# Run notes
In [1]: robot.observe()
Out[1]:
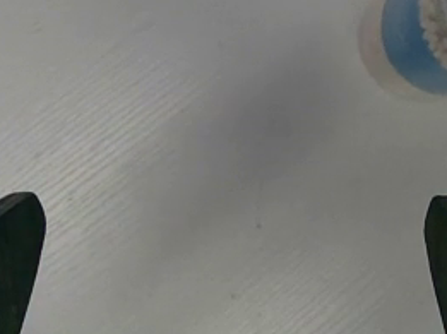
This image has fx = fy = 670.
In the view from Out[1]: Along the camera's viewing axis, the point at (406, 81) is 30.0 centimeters out.
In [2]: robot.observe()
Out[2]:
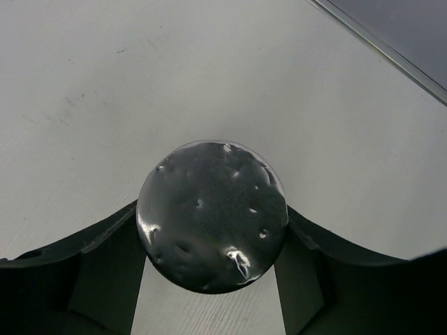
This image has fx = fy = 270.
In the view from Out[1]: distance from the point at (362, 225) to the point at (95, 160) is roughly 13.3 centimeters
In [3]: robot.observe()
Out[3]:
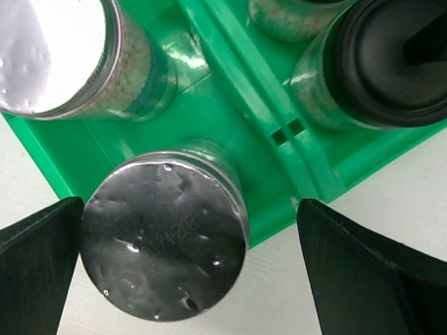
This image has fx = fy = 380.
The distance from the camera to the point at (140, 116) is 23.0 centimeters.
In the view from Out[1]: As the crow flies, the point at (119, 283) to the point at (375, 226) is 12.8 centimeters.
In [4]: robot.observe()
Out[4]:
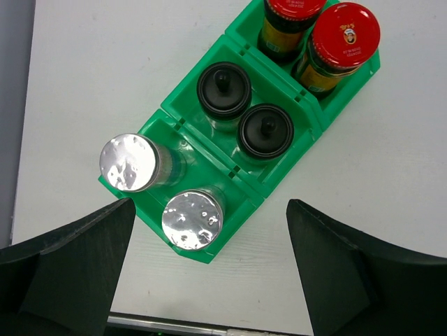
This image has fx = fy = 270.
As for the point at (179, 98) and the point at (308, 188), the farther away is the point at (308, 188).
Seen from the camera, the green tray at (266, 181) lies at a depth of 35.8 centimeters.
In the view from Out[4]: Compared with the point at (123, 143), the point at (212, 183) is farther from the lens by 14.3 centimeters.
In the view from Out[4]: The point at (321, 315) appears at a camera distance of 10.0 centimeters.
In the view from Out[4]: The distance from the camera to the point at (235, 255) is 40.2 centimeters.
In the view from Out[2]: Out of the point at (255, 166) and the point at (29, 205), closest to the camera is the point at (255, 166).
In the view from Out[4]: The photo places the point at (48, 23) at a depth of 43.4 centimeters.
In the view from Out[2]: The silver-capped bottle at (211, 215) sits 9.0 centimeters from the camera.
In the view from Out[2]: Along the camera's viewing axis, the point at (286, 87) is 27.8 centimeters out.
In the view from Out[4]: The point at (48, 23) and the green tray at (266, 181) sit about 42.7 centimeters from each other.
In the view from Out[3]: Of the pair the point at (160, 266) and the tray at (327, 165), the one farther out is the tray at (327, 165).
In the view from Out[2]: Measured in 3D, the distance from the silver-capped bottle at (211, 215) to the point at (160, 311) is 3.5 centimeters.
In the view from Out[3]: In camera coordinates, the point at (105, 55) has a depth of 12.3 centimeters.
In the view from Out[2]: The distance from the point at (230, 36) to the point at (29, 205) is 23.8 centimeters.
